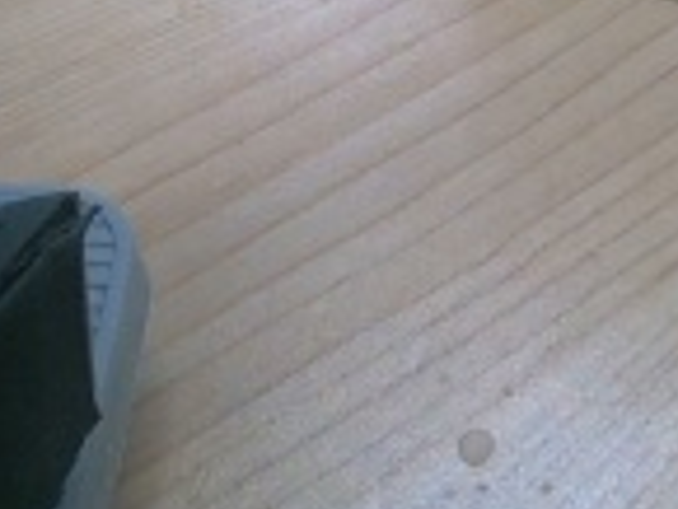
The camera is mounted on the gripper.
- Quick one: depth of the spot at pixel (502, 175) in cm? Answer in JSON.
- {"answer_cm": 17.6}
- Quick one: depth of the spot at pixel (675, 11) in cm? Answer in JSON.
- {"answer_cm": 19.7}
- Quick one: depth of the spot at pixel (642, 273) in cm? Answer in JSON.
- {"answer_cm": 16.4}
- Quick one: depth of the spot at pixel (404, 49) in cm? Answer in JSON.
- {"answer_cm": 19.4}
- Quick one: depth of the spot at pixel (563, 119) in cm? Answer in JSON.
- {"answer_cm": 18.2}
- Quick one: depth of the spot at pixel (652, 361) in cm? Answer in JSON.
- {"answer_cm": 15.5}
- Can you tell how far the spot at pixel (16, 123) is from the camera in cm? Answer in JSON.
- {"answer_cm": 18.7}
